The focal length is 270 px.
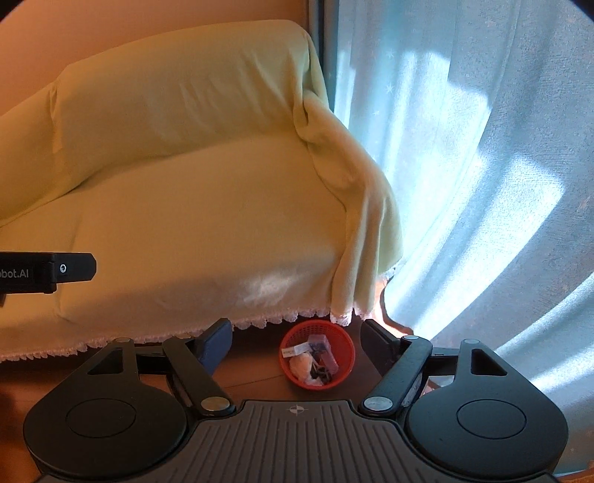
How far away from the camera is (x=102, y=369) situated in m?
0.067

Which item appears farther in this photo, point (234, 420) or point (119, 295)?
point (119, 295)

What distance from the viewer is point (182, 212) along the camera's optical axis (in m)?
0.704

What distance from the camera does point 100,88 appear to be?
0.539m

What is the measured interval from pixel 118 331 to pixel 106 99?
75.3 centimetres

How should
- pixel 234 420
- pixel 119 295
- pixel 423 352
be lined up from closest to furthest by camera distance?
pixel 234 420 → pixel 423 352 → pixel 119 295

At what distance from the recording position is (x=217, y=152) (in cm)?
79.6

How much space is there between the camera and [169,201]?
0.727m

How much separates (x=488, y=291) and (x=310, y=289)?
49.0 centimetres

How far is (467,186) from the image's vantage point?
400 millimetres

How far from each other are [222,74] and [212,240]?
1.637 feet

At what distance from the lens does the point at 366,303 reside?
0.817 metres

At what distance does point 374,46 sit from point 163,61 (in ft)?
1.940

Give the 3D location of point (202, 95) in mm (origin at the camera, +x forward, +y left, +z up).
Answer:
(666, 262, 517)

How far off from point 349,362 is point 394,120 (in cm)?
71.6

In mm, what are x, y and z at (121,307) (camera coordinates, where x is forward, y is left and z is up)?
(629, 462, -125)

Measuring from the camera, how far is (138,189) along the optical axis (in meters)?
0.760

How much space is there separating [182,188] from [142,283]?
1.031 feet

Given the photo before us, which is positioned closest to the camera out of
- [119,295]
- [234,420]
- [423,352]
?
[234,420]

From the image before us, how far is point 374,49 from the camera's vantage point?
465mm

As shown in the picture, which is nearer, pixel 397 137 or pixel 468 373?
pixel 468 373

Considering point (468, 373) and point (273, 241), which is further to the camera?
point (273, 241)

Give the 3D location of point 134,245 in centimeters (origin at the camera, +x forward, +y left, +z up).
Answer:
(66.5, 43.4, 5.0)
